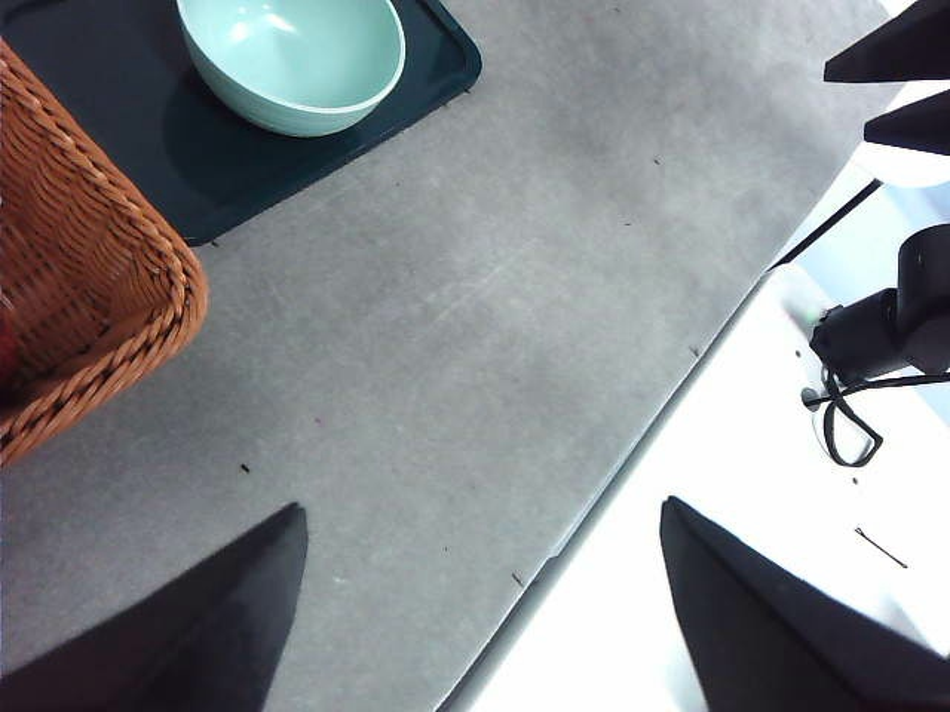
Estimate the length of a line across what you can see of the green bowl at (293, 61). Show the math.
Real size: about 10.9 cm
Opposite edges: (196, 68), (403, 68)
Size in pixels = 403 - 196 = 207 px
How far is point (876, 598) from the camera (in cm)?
48.6
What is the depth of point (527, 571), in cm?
37.9
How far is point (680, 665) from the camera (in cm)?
39.9
